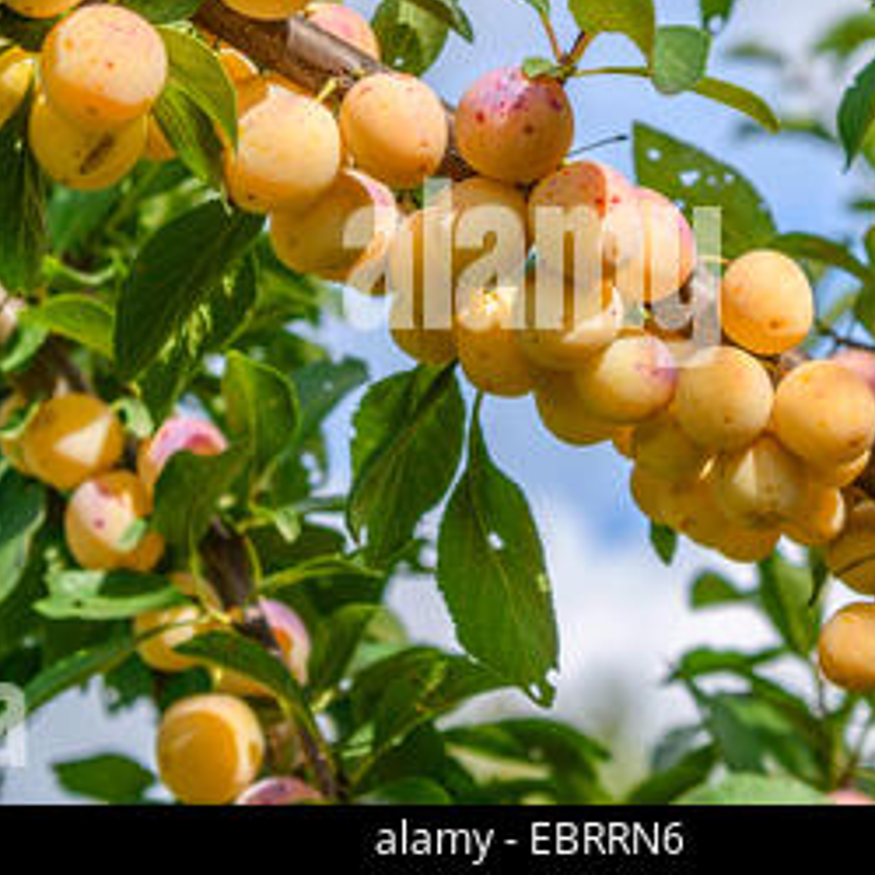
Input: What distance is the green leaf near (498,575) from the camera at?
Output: Looks like 521 mm.
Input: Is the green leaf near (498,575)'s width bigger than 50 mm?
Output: No.
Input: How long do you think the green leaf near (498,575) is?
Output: around 63 mm
